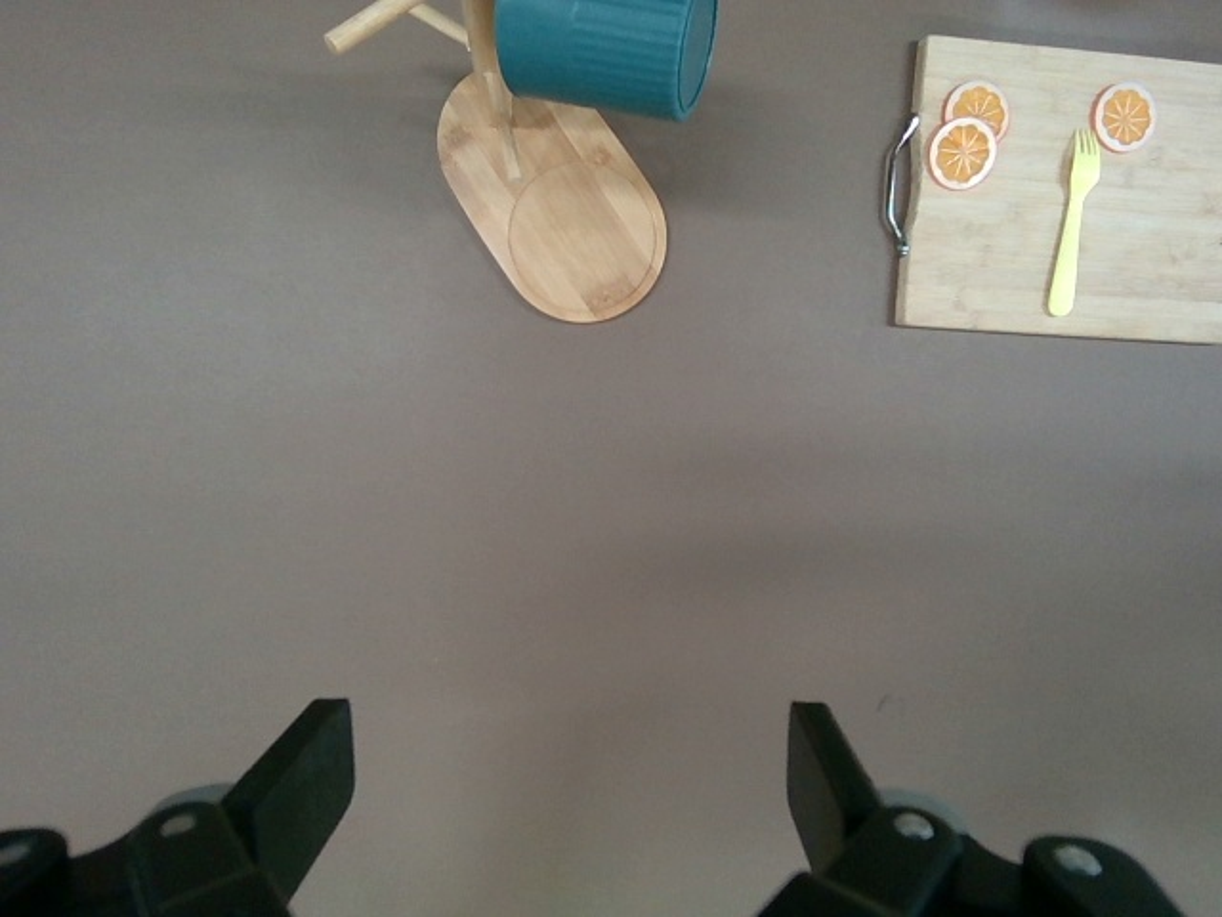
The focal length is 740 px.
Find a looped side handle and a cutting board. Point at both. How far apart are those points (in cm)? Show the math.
Looped side handle: pixel (913, 119), depth ≈ 62.1 cm
Cutting board: pixel (978, 268), depth ≈ 64.0 cm
Difference across the image ≈ 13.7 cm
Depth difference = 64.0 - 62.1 = 1.9 cm
Distance = sqrt(difference across the image^2 + depth difference^2) = sqrt(13.7^2 + 1.9^2) = 13.8 cm
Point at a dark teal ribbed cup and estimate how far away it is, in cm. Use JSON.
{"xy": [625, 56], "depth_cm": 36.8}
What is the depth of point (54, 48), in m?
0.55
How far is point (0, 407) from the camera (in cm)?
57.0
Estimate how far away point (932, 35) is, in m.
0.62
